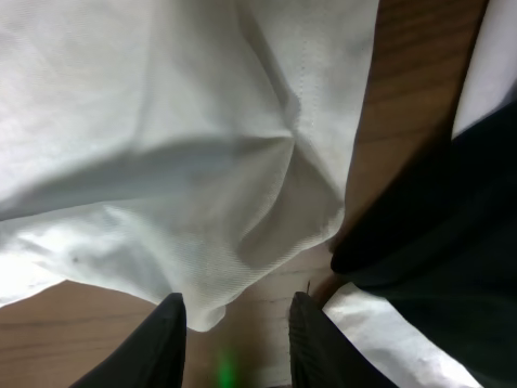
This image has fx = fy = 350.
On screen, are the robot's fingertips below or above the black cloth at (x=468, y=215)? below
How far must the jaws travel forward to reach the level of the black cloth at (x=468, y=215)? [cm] 5.0 centimeters
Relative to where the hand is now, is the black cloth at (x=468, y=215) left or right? right
